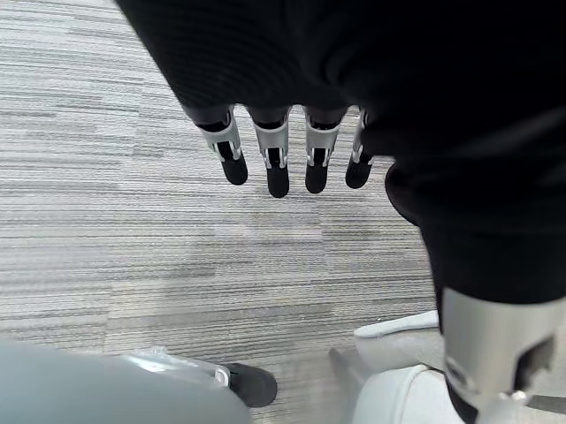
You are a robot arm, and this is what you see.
The camera is separated from the spot at column 286, row 307 by 60.5 centimetres.
The spot at column 466, row 296 sits 7.2 centimetres from the camera.
From the lens, the spot at column 450, row 225 is about 6.2 centimetres away.
